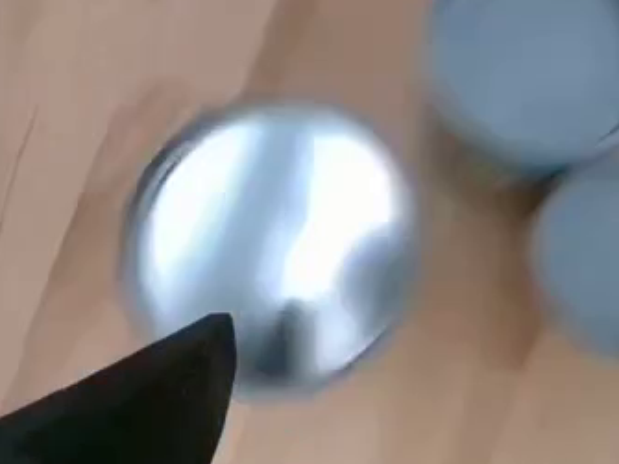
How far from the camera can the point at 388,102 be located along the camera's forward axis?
0.233 meters

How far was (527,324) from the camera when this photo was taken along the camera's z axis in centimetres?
21.9

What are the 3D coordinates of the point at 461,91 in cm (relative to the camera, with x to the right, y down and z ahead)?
(3.9, -3.6, 14.9)

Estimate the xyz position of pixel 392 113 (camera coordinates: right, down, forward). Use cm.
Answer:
(3.3, -4.6, 23.3)

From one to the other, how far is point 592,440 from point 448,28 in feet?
0.529

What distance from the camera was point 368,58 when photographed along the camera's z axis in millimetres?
236

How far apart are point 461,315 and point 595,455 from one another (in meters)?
0.073

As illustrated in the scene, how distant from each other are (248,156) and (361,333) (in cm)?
4.8

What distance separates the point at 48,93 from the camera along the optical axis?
256 millimetres

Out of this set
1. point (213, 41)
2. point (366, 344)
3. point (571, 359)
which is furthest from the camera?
point (213, 41)

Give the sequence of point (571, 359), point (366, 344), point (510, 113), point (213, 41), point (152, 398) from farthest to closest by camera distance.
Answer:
1. point (213, 41)
2. point (571, 359)
3. point (510, 113)
4. point (366, 344)
5. point (152, 398)

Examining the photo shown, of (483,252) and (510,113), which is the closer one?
(510,113)

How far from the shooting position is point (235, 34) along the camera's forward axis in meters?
0.245

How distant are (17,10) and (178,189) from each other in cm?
16.7

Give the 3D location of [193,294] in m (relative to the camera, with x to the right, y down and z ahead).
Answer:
(-0.025, 0.014, 0.140)

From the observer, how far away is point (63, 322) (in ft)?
0.815

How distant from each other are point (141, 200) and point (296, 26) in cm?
12.8

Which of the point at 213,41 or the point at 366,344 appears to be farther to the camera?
the point at 213,41

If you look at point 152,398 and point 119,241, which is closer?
point 152,398

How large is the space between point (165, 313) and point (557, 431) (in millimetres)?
156

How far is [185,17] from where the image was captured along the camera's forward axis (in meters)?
0.249

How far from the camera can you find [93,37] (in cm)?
25.4

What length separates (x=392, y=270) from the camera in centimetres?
13.3
